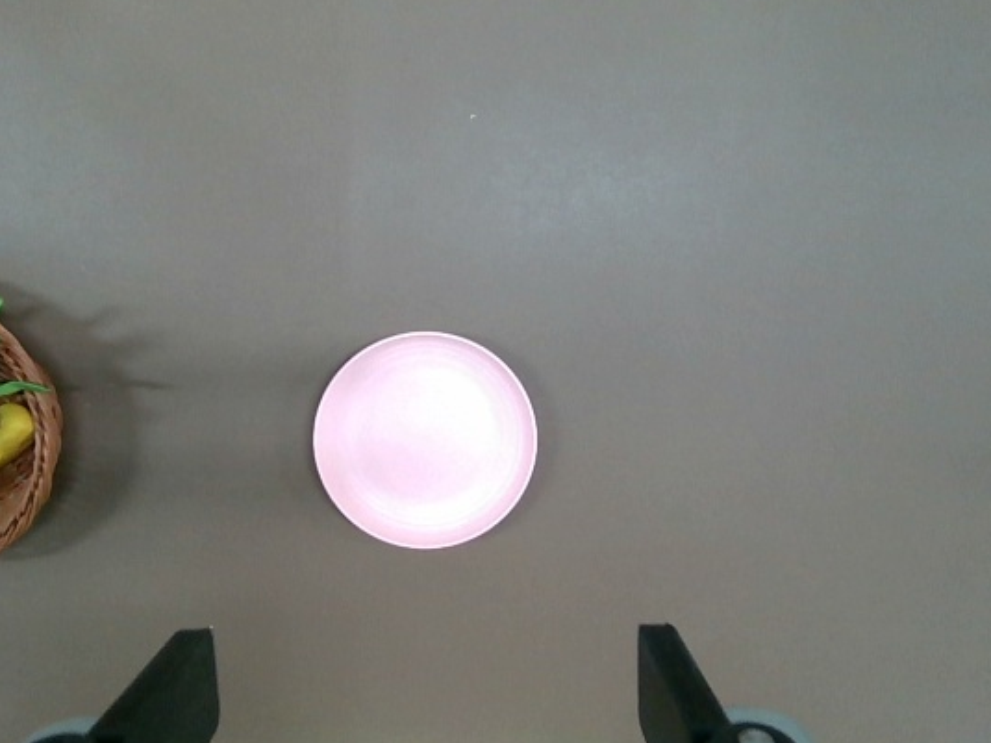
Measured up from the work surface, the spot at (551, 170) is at 0.0 cm.
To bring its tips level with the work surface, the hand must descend 48.6 cm.
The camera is 63.9 cm above the work surface.
